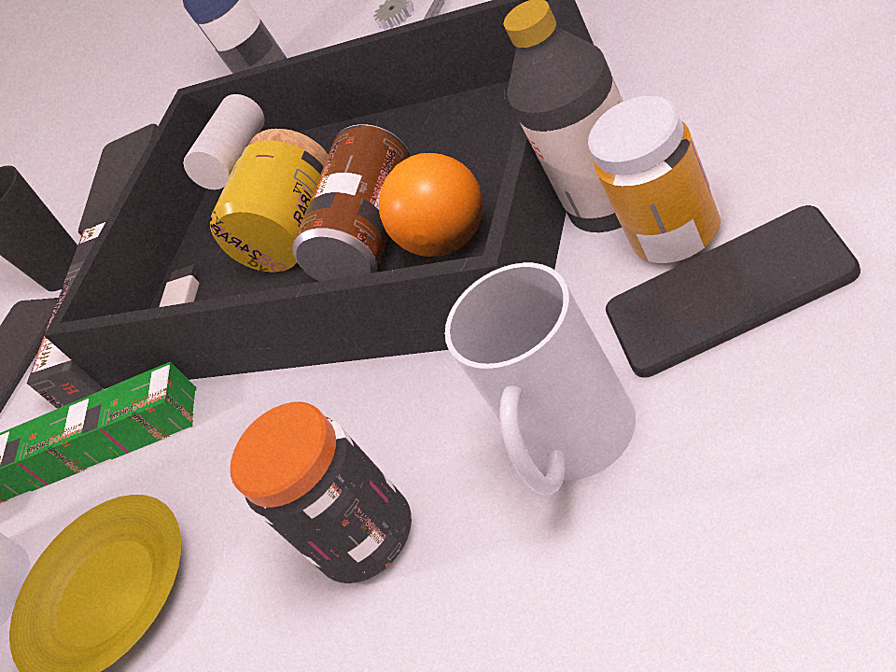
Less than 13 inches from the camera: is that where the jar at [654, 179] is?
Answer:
Nope.
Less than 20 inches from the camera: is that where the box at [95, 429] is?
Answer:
Nope.
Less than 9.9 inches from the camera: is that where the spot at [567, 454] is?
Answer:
Nope.
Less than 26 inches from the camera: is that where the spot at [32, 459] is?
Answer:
Nope.
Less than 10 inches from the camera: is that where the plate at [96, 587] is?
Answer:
Nope.
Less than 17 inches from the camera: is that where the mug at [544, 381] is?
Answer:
Nope.
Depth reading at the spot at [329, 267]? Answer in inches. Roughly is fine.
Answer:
32
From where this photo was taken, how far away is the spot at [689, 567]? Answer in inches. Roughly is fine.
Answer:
22
